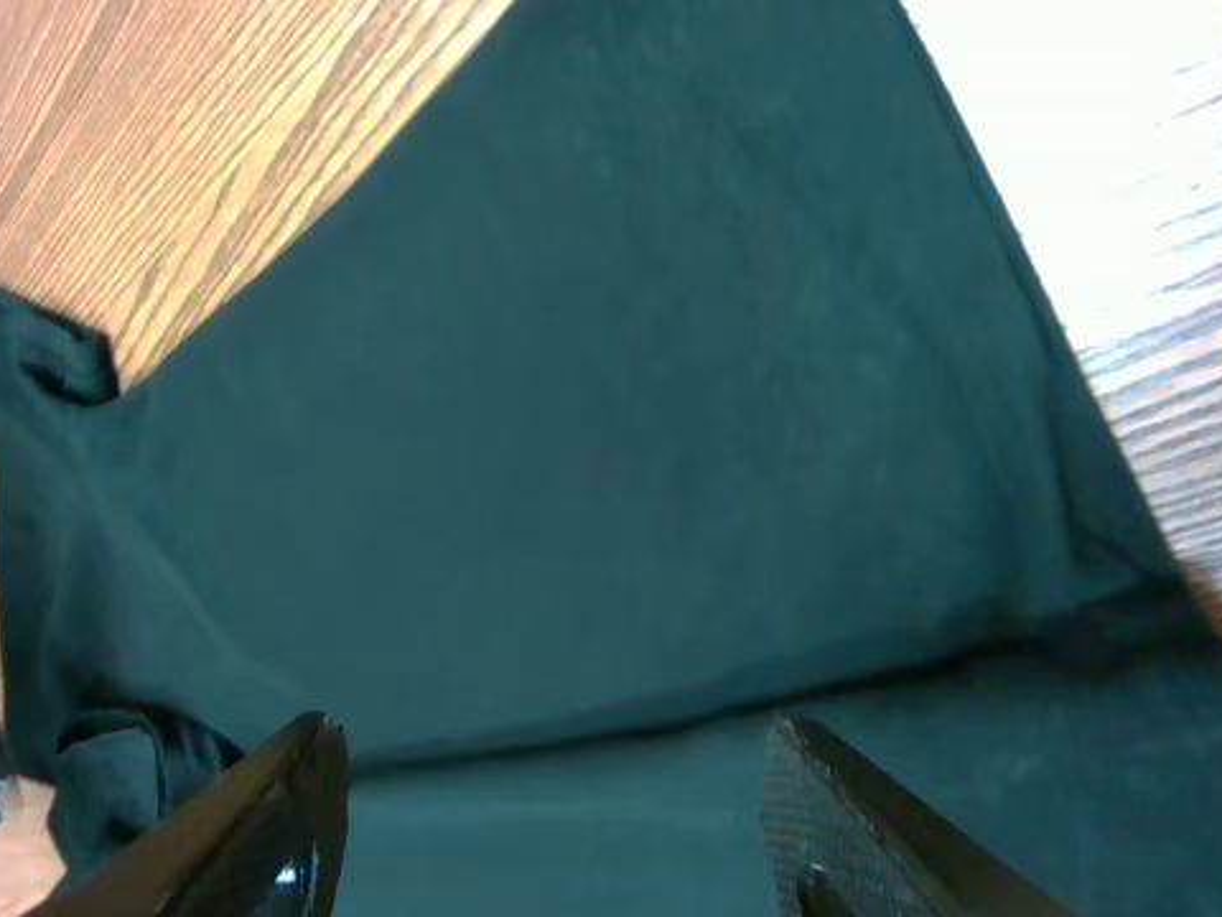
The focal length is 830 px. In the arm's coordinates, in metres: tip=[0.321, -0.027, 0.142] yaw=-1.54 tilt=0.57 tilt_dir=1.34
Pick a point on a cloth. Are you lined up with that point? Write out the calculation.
Cloth: pixel (625, 454)
Spot straight below the gripper: (853, 453)
Gap right in the picture ≈ -0.067 m
Gap up in the picture ≈ -0.012 m
Picture right, in the arm's axes = (cos(yaw), sin(yaw)) = (cos(-1.54), sin(-1.54)) = (0.031, -1.000)
Picture up, in the arm's axes = (-sin(yaw), cos(yaw)) = (1.000, 0.031)
Move = gap right × picture right + gap up × picture up = -0.067 × (0.031, -1.000) + (-0.012) × (1.000, 0.031) = (-0.014, 0.067) m
New position = tip + move = (0.321, -0.027) + (-0.014, 0.067) = (0.307, 0.040) m
Distance to move = √((-0.014)² + 0.067²) = 0.068 m
Lined up (within 0.02 m)? 0.068 ≥ 0.02, so no
